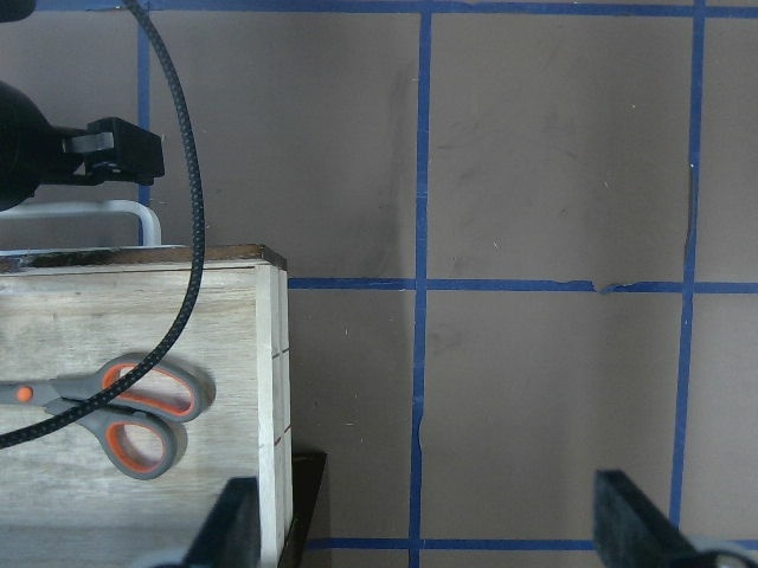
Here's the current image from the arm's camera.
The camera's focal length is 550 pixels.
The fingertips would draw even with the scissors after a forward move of 20.3 centimetres.
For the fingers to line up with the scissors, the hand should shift 17.8 centimetres to the left.
